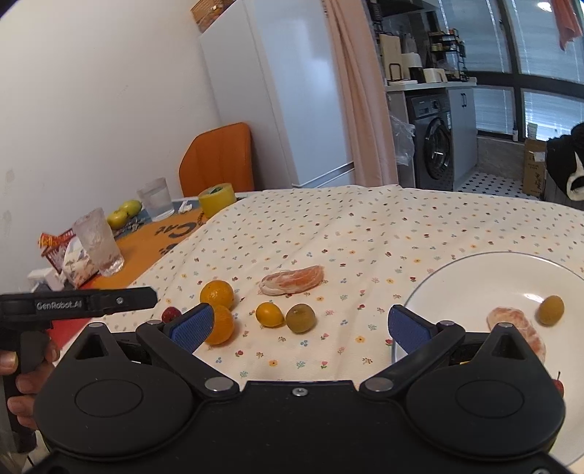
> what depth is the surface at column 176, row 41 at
about 100.1 centimeters
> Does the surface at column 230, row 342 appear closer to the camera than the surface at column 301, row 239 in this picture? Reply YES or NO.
YES
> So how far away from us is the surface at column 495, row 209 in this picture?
about 34.2 centimeters
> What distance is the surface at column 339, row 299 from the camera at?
about 27.5 centimeters
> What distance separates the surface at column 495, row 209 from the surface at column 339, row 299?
about 29.3 centimeters
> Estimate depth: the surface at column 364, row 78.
about 102.6 centimeters
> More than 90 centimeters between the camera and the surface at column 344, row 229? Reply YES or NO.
NO
